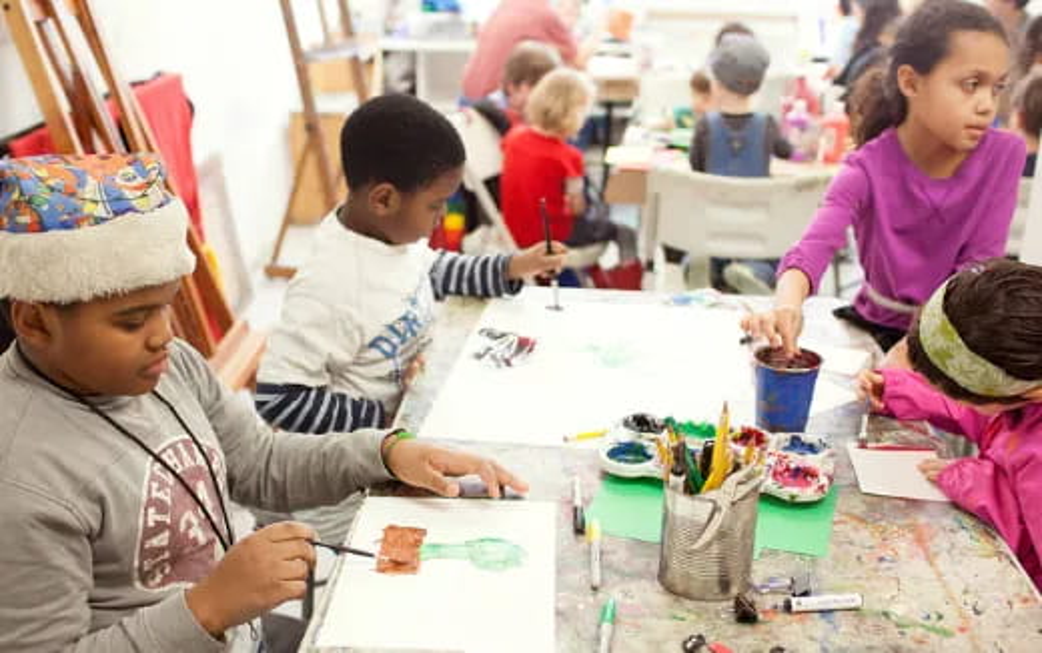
the blue plastic cup measured width	0.10 m
the green placemat @ (770, 521) actual length	0.30 m
lens-to-plastic paint palette @ (800, 467) distance	1.91 m
